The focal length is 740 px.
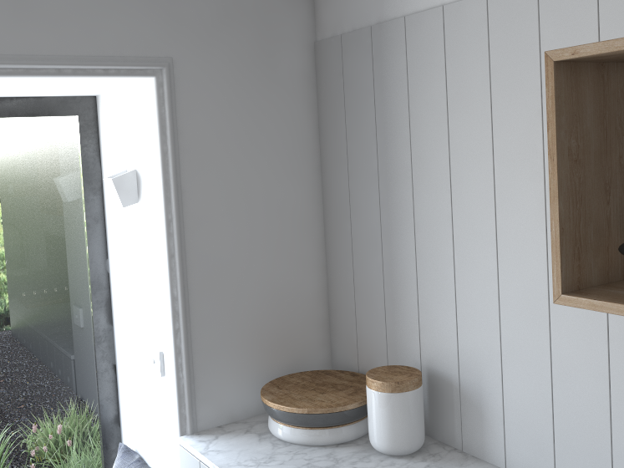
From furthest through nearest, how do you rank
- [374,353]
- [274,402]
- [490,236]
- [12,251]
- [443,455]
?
[12,251] → [374,353] → [274,402] → [443,455] → [490,236]

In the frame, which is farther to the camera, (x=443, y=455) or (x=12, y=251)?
(x=12, y=251)

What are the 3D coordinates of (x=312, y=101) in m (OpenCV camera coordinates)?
(0.00, -0.44, 2.43)

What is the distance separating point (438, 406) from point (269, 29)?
4.11ft

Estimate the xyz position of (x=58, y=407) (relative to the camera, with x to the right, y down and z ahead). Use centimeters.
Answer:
(-90, 61, 264)

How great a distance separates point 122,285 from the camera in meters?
2.58

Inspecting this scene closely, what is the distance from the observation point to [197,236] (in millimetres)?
2235

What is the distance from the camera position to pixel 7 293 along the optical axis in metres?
2.51

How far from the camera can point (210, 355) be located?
7.50 ft

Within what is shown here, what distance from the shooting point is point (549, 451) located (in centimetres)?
179

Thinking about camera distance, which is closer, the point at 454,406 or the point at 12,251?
the point at 454,406

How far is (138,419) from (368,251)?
101 centimetres

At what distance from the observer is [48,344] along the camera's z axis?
8.54 ft

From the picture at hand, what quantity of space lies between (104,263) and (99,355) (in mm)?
335

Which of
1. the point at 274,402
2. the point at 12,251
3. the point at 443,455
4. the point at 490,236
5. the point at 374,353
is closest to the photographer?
the point at 490,236

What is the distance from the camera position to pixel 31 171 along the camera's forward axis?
2524mm

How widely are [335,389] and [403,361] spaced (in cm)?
22

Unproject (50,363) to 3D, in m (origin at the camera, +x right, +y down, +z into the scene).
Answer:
(-0.92, 0.45, 2.61)

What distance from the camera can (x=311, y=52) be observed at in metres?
2.41

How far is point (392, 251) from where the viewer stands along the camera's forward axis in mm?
2196

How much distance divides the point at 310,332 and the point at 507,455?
800mm

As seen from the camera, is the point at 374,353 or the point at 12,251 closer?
the point at 374,353

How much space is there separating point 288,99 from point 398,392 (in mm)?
990
